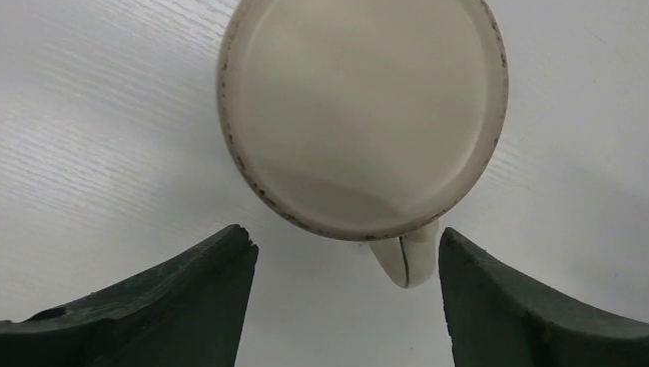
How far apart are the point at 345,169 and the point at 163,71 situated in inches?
5.24

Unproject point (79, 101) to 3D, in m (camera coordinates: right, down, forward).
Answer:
(-0.122, -0.041, 0.226)

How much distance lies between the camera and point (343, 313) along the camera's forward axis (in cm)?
28.4

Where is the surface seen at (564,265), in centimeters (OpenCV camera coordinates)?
(18.0, 6.2, 31.2)

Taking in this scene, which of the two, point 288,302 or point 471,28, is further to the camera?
point 288,302

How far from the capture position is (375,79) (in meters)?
0.144

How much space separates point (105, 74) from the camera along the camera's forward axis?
0.740 feet

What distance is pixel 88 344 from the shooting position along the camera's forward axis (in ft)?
0.207

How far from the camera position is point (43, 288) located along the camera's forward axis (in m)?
0.244

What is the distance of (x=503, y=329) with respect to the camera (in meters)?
0.079

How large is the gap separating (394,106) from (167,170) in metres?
0.146

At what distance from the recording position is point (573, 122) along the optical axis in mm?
285

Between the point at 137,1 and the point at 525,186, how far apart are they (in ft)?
0.844

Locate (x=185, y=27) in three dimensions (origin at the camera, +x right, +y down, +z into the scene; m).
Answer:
(-0.070, -0.080, 0.227)

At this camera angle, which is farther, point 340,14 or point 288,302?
point 288,302

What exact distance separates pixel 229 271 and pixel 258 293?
15.1cm

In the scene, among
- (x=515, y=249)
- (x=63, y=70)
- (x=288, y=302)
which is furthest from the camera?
(x=515, y=249)

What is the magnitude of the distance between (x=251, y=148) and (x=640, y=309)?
14.46 inches

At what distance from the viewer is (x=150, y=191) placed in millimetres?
243

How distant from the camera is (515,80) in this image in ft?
0.884

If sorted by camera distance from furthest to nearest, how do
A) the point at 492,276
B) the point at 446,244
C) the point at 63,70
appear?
1. the point at 63,70
2. the point at 446,244
3. the point at 492,276

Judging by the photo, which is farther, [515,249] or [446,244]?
[515,249]
